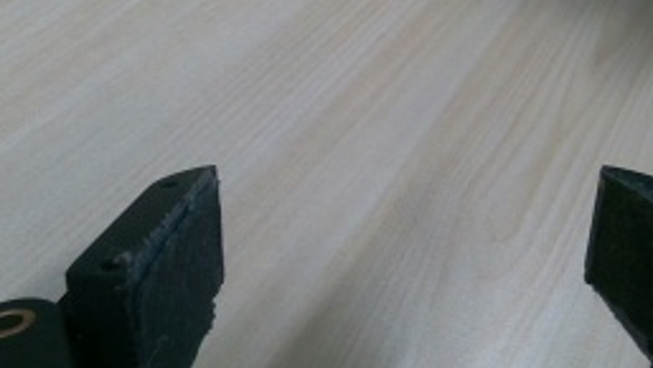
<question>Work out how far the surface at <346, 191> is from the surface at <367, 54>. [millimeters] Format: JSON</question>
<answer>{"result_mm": 54}</answer>
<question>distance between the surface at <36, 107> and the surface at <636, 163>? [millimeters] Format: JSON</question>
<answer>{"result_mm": 194}</answer>
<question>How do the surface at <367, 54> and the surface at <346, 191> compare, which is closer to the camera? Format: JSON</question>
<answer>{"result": "surface at <346, 191>"}</answer>
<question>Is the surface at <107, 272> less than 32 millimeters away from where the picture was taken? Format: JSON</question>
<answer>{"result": false}</answer>
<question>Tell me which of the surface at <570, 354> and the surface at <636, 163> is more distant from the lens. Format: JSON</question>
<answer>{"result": "surface at <636, 163>"}</answer>
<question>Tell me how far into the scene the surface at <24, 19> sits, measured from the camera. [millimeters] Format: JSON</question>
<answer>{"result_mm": 155}</answer>
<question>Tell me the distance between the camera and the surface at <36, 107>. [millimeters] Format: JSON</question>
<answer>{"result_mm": 144}</answer>
